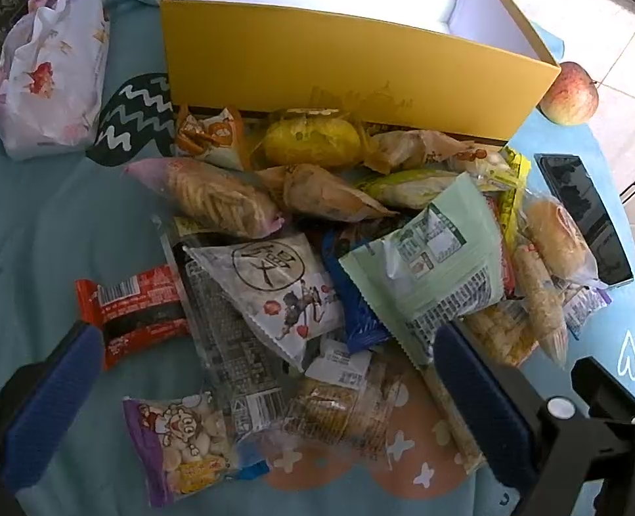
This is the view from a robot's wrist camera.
Please tell me the depth of the apple seen at (571, 94) as seen from the camera. No need to be exact.
The camera sees the apple seen at (571, 94) at a depth of 373 millimeters.
Which is nearer in depth, point (388, 455) or the dark phone seen at (586, 218)?
Weighing point (388, 455) against the dark phone seen at (586, 218) for camera distance, the nearer is point (388, 455).
How far apart, point to point, are the open yellow box seen at (353, 73) and the red wafer packet seen at (130, 310)? No need to be exact.
The open yellow box seen at (353, 73) and the red wafer packet seen at (130, 310) sit about 235 millimeters from each other.
dist the apple seen at (571, 94) to the light blue printed cloth seen at (5, 251)? No need to be exact.
The real-world distance between the apple seen at (571, 94) and the light blue printed cloth seen at (5, 251) is approximately 577 millimeters.
What's the depth of the white triangular packet seen at (274, 290) in this frame? No need to be exact.
The white triangular packet seen at (274, 290) has a depth from the camera of 216 millimeters.
What distance separates the red wafer packet seen at (130, 310) from the camera? No need to be exact.
As far as I can tell, the red wafer packet seen at (130, 310) is 229 millimeters from the camera.
